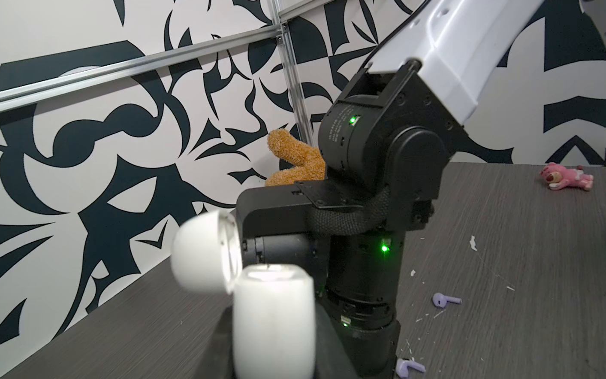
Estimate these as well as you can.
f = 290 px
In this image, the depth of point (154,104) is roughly sixty-four centimetres.
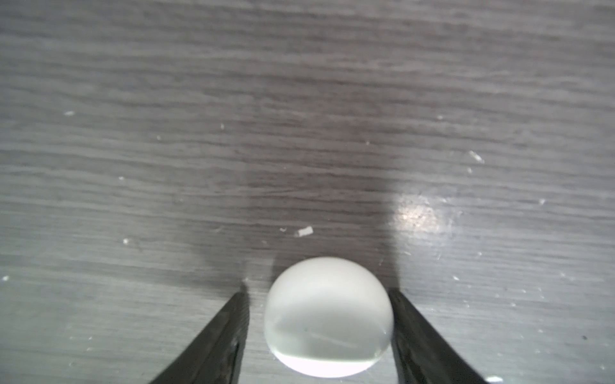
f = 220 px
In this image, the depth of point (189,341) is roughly eleven centimetres.
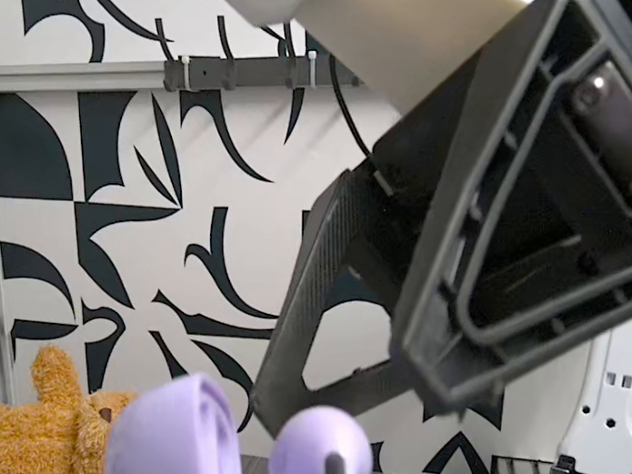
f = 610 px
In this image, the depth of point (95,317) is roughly eighty-six centimetres.
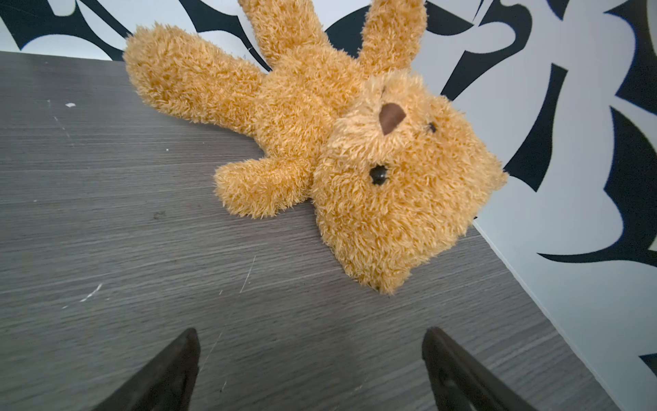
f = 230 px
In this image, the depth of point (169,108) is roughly twenty-one centimetres.
